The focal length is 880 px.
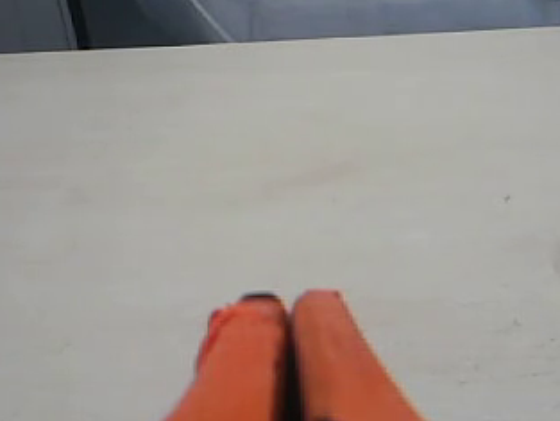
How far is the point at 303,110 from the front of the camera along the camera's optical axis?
0.618m

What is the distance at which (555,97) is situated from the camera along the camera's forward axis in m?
0.604

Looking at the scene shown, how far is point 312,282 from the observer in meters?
0.456

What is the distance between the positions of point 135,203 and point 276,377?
446 mm

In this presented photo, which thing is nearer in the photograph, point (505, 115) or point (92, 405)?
point (92, 405)

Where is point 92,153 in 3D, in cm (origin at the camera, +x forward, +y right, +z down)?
(58.8, -12.6, -3.8)

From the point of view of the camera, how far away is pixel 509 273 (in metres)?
0.450

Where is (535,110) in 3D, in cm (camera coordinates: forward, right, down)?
(59.2, 17.2, -6.8)

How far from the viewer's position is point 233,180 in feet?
1.784

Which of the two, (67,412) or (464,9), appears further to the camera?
(464,9)

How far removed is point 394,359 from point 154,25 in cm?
53.3

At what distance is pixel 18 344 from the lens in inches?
17.04

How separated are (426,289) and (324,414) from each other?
0.364 metres

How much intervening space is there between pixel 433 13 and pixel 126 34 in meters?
0.310

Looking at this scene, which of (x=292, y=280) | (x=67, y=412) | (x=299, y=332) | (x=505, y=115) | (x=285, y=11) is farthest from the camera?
(x=285, y=11)

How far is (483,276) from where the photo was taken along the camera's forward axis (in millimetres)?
448

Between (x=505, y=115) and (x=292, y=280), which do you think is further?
(x=505, y=115)

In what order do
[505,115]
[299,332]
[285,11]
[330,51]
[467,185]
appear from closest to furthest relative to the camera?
1. [299,332]
2. [467,185]
3. [505,115]
4. [330,51]
5. [285,11]

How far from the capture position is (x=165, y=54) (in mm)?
718

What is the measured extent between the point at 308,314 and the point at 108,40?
0.823 m

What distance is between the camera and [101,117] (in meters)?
0.630

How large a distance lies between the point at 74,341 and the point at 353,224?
0.533ft

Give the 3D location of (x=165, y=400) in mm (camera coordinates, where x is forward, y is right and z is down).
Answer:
(396, -50, 82)
